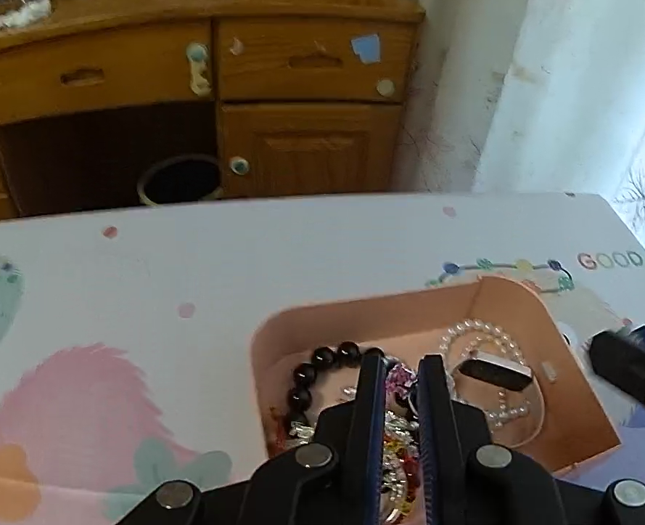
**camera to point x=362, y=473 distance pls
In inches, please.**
2.8 in

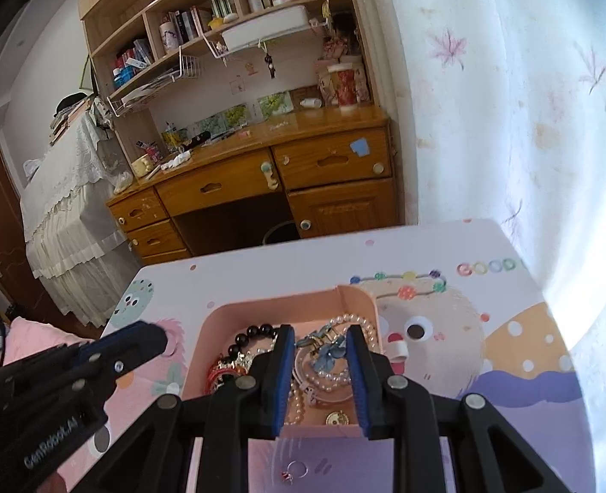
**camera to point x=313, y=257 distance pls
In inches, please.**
14.2 in

